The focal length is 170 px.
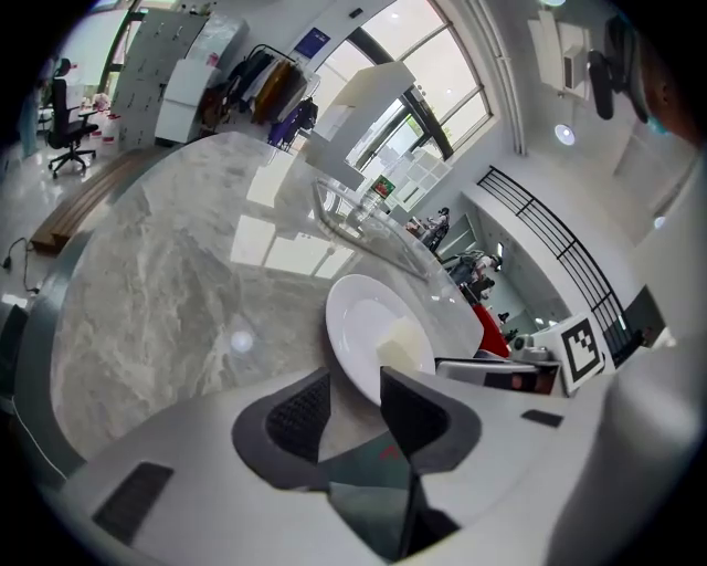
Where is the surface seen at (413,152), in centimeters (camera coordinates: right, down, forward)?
(115.6, -259.4, 270.7)

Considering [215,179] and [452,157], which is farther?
[452,157]

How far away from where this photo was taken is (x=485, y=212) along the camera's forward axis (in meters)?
3.651

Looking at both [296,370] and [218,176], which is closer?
[296,370]

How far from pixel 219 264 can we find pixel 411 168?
3653 mm

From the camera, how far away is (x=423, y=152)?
257.5 centimetres

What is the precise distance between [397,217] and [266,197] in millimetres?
2979

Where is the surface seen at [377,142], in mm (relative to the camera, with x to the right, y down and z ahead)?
(436, -2818, 2738)

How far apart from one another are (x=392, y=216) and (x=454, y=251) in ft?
14.223

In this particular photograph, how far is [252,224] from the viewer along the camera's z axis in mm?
151

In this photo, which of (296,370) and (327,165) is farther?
(327,165)

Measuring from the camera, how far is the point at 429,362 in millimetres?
165

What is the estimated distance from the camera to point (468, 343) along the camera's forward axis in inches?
15.00

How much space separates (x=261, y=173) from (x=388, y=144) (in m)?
3.818

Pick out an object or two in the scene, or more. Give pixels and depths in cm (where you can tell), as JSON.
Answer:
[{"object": "food", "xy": [403, 345]}, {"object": "plate", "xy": [357, 321], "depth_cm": 15.0}]

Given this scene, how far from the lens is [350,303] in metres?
0.147

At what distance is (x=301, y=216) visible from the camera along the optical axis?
8.82 inches

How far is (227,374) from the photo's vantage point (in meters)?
0.070
